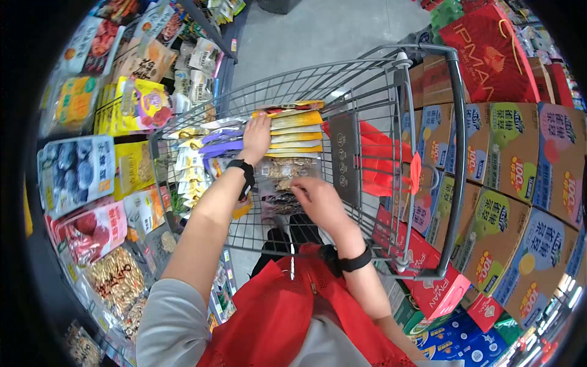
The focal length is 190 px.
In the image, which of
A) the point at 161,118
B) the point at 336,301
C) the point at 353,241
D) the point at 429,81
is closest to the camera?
the point at 336,301

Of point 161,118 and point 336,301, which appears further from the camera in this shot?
point 161,118

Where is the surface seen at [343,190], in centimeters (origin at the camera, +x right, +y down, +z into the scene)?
(10.0, -2.1, 57.6)

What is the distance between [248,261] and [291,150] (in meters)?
1.086

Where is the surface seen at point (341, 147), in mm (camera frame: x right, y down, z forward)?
(89, -146, 535)

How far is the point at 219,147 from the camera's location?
54.2 cm

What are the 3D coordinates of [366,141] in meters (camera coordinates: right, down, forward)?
(0.138, -0.139, 0.443)

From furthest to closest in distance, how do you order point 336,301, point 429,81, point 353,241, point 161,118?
1. point 429,81
2. point 161,118
3. point 353,241
4. point 336,301

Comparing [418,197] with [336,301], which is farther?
[418,197]

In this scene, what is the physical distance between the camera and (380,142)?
419 mm

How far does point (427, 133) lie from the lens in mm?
780

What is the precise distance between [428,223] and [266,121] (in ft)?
2.606

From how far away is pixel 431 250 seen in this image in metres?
0.712

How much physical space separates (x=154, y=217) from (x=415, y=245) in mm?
1196

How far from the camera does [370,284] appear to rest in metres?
0.300

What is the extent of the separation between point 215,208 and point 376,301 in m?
0.326

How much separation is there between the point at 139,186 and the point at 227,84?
0.803 meters

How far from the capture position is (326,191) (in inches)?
12.76

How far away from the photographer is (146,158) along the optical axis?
0.479 meters

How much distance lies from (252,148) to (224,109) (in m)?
0.749

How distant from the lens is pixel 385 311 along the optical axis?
11.28 inches

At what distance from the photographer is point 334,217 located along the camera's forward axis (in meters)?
0.313
